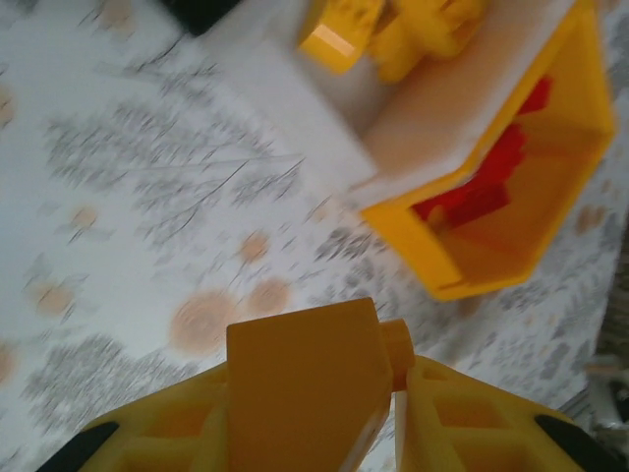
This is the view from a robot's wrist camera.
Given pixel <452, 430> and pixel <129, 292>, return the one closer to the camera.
Pixel <452, 430>
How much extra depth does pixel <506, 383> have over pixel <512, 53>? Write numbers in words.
Two hundred sixty millimetres
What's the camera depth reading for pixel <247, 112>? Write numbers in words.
Two hundred nine millimetres
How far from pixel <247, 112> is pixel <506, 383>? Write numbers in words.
Four hundred forty-six millimetres
